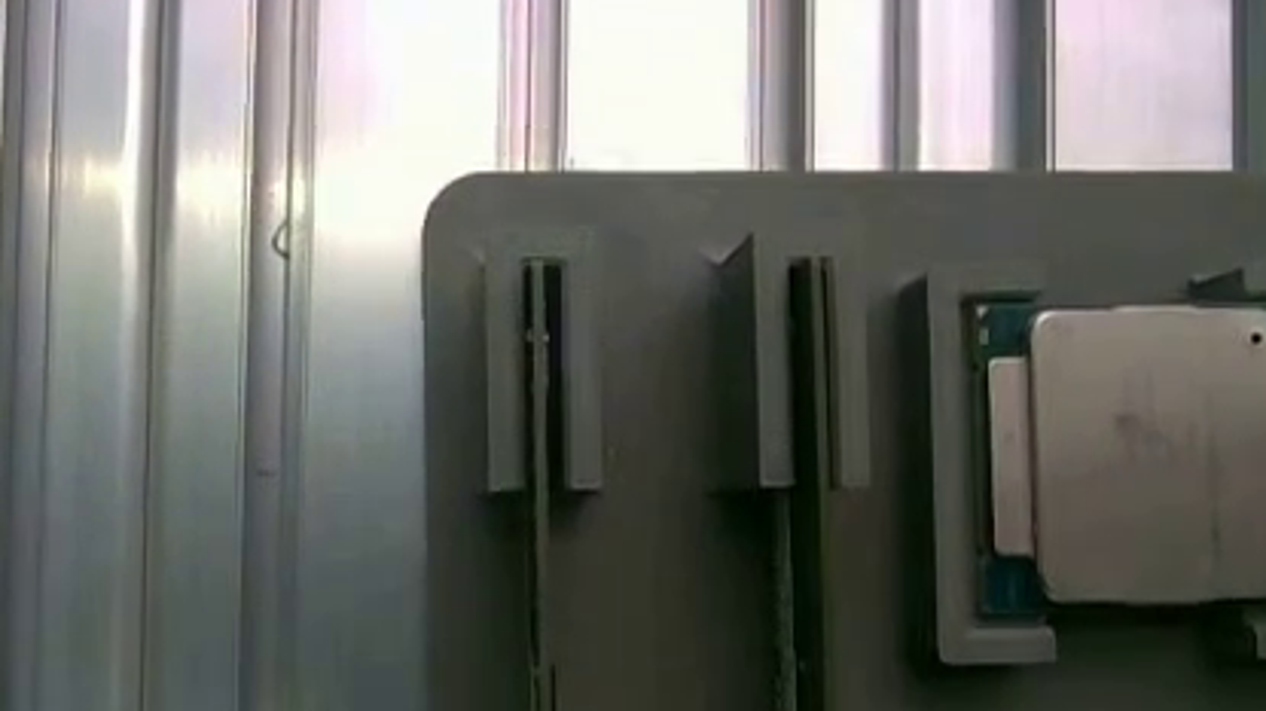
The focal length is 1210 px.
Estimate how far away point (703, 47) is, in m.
0.193
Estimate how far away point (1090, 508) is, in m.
0.171
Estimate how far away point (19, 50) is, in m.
0.191
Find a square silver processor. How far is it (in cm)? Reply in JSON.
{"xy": [1160, 428], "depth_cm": 17.1}
